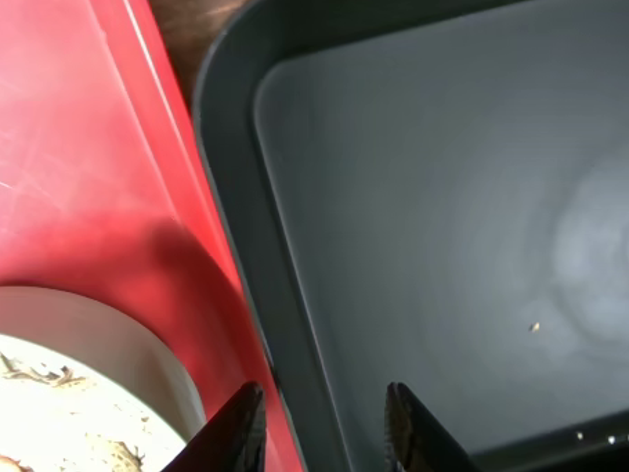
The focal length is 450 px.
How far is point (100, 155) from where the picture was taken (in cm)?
12.3

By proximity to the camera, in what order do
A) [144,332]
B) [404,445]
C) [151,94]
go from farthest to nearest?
[144,332]
[151,94]
[404,445]

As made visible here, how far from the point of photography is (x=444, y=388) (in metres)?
0.156

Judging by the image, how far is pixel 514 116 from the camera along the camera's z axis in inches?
5.09

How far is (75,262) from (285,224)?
0.203 ft

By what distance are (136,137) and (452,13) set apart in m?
0.092

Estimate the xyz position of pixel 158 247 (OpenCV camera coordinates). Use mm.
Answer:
(-45, 3, 132)

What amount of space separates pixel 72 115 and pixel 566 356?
0.572ft

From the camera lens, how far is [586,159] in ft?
0.443

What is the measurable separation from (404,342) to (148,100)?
10.6 cm

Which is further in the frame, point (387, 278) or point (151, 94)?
point (387, 278)

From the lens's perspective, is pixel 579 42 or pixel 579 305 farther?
pixel 579 305

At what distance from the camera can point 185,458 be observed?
6.2cm

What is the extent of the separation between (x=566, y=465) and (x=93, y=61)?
0.211 meters

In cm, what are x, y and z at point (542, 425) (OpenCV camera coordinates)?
(8.6, 7.1, 16.5)

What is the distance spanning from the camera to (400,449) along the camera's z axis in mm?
80

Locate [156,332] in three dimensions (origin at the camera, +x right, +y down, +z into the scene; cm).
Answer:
(-4.9, 3.0, 14.0)

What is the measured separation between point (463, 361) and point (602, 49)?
0.105 metres

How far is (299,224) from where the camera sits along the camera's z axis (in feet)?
0.439

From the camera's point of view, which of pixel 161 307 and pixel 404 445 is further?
pixel 161 307

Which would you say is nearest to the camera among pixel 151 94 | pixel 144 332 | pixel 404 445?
pixel 404 445

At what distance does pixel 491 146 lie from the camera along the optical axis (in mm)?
131

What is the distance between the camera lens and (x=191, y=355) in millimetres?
143
